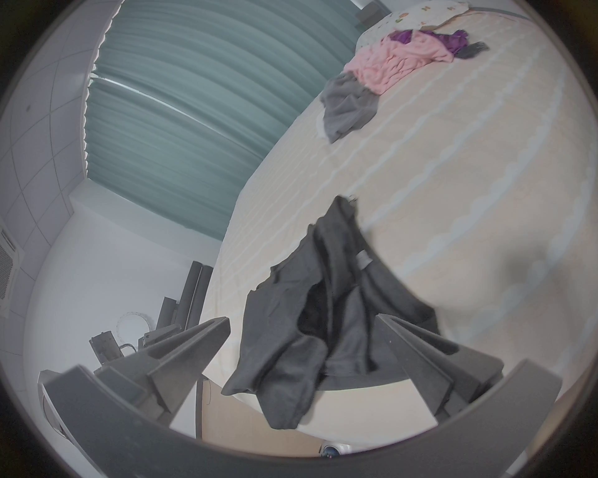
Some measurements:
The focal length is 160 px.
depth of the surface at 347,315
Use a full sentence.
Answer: From the lens, the surface at 347,315 is about 154 millimetres away.
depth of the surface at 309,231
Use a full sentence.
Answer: From the lens, the surface at 309,231 is about 260 millimetres away.
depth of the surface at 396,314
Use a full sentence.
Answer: From the lens, the surface at 396,314 is about 120 millimetres away.
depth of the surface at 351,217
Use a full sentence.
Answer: From the lens, the surface at 351,217 is about 216 millimetres away.
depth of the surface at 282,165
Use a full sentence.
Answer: From the lens, the surface at 282,165 is about 662 millimetres away.
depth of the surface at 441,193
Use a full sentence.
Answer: From the lens, the surface at 441,193 is about 131 millimetres away.
